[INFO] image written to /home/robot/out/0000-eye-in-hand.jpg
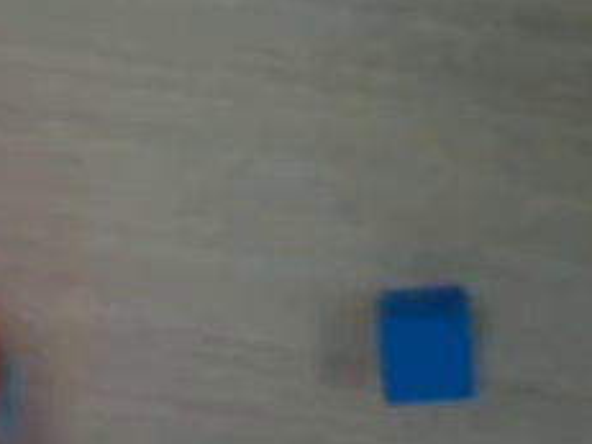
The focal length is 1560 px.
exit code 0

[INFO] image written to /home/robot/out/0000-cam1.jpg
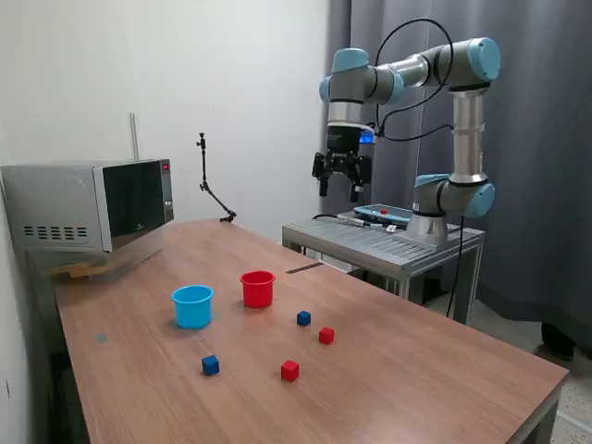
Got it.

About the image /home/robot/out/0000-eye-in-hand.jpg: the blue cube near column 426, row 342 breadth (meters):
0.03
